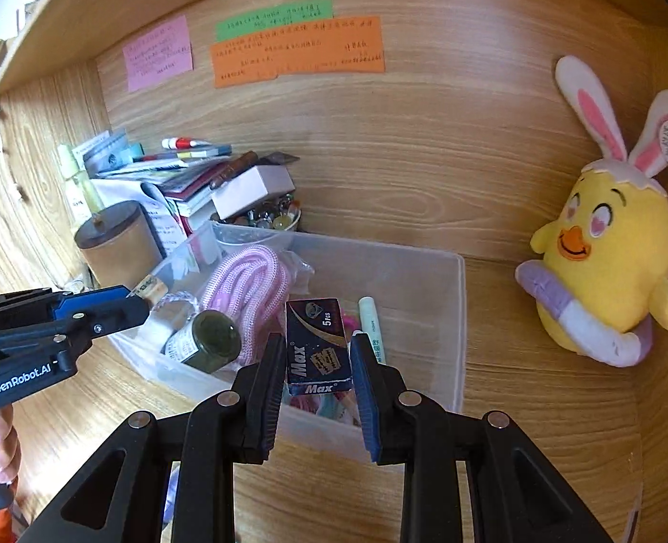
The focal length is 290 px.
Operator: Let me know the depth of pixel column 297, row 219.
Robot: Roughly 33.0 centimeters.
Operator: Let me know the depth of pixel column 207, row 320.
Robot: Roughly 19.2 centimeters.
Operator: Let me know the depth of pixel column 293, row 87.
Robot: Roughly 28.0 centimeters.
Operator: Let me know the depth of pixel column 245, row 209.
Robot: Roughly 31.5 centimeters.
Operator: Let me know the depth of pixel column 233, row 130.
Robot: Roughly 33.4 centimeters.
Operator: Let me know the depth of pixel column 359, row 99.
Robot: Roughly 27.2 centimeters.
